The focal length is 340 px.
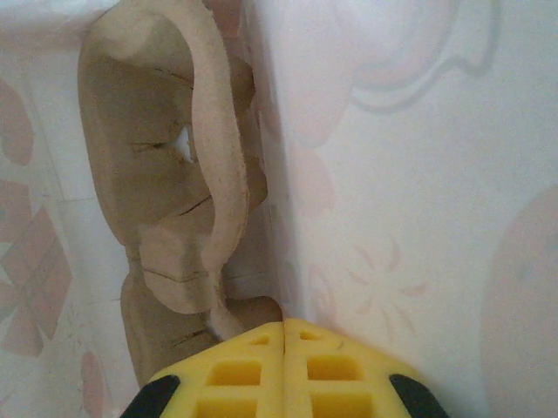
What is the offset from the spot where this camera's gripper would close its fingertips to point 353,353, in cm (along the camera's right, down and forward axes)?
(1.4, -0.5, -2.2)

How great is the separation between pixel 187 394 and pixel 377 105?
0.206 feet

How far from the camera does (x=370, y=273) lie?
0.08m

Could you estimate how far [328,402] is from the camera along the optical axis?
0.193 ft

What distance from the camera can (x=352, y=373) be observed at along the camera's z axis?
0.07 m

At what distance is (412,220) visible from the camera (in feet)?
0.22

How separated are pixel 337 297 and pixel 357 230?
23 mm

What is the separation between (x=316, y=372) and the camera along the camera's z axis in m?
0.07

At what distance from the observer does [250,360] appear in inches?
2.80

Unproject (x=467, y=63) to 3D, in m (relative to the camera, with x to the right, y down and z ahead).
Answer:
(0.027, -0.021, 0.048)

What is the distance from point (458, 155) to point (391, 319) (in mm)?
41

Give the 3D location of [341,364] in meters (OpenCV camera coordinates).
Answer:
(0.013, 0.033, 0.072)

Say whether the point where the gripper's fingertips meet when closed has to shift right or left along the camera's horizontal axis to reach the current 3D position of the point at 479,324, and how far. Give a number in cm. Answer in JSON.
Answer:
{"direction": "right", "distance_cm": 3.2}

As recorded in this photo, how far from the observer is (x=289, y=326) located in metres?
0.09

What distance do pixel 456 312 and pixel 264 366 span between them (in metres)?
0.04

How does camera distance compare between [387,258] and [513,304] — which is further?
[387,258]

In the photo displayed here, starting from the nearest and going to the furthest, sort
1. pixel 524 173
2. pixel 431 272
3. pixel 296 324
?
pixel 524 173, pixel 431 272, pixel 296 324

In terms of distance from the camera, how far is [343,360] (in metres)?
0.07

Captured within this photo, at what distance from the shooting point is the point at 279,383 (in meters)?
0.06

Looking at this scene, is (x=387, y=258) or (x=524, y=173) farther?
(x=387, y=258)

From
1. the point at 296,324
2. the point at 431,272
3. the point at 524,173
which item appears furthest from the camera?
the point at 296,324

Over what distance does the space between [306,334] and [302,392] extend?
24 mm

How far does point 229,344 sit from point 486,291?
0.05 meters

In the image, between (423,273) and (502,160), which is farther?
(423,273)

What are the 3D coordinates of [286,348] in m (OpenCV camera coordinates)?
(0.001, 0.031, 0.074)

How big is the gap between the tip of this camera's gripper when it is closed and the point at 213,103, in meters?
0.07
